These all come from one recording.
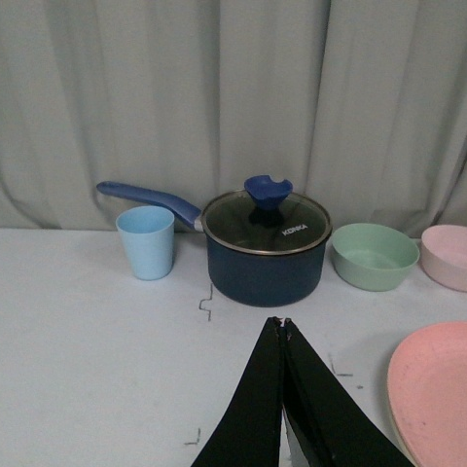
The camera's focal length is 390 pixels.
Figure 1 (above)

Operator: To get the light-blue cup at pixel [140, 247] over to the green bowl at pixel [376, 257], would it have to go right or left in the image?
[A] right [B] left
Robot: A
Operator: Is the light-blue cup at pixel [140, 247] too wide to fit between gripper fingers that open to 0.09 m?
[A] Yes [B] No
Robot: B
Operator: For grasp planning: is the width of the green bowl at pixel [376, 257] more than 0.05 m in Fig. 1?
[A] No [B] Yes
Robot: B
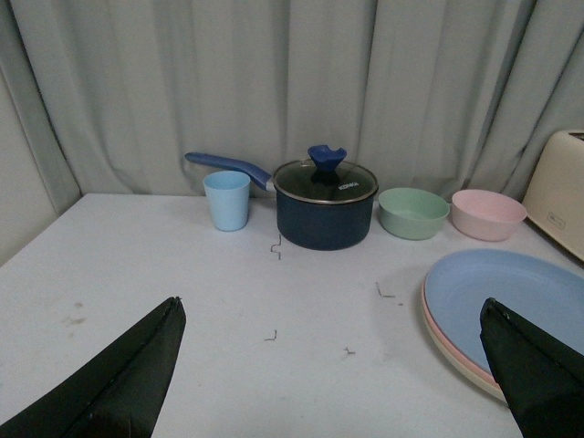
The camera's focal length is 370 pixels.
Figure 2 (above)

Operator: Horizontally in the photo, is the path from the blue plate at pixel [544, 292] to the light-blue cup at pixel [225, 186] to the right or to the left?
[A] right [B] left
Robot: B
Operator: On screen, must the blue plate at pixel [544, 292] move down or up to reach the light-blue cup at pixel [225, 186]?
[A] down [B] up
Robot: B
